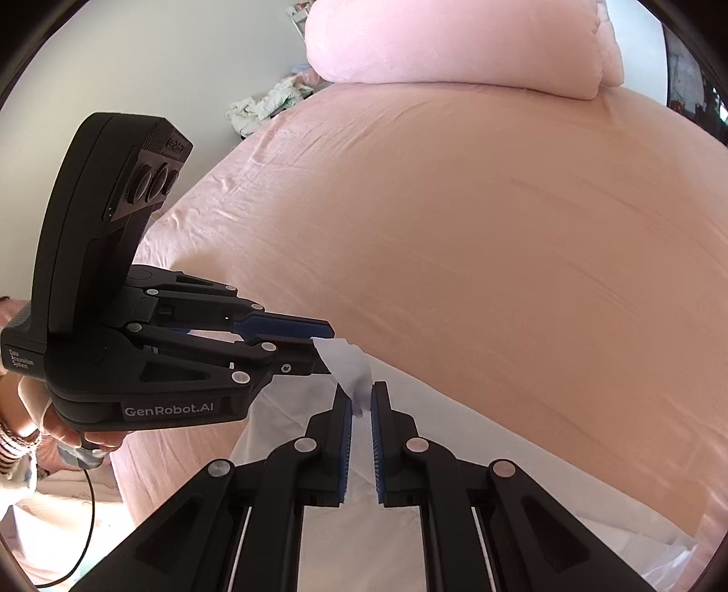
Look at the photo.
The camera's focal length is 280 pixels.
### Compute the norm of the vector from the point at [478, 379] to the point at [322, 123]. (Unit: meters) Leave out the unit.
0.590

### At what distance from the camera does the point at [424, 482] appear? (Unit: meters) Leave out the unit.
0.066

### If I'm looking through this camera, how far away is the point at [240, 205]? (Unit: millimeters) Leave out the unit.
404

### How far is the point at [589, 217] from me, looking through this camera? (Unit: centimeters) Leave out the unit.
18.7

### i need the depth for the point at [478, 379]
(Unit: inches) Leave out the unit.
6.3

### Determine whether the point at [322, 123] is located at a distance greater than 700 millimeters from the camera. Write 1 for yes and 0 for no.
0

